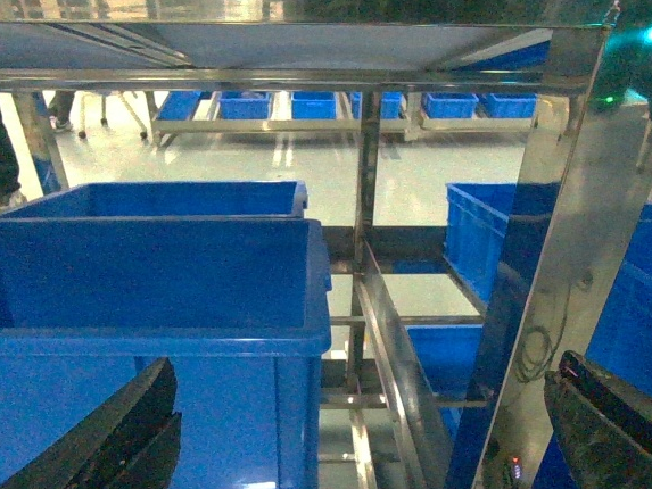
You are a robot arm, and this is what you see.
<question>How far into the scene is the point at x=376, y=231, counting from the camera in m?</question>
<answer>Around 1.01 m.</answer>
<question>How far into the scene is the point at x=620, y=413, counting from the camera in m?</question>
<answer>Around 0.08 m.</answer>
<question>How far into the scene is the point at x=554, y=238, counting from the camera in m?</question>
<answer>Around 0.19 m.</answer>
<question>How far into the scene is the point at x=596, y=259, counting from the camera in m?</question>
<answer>Around 0.18 m.</answer>
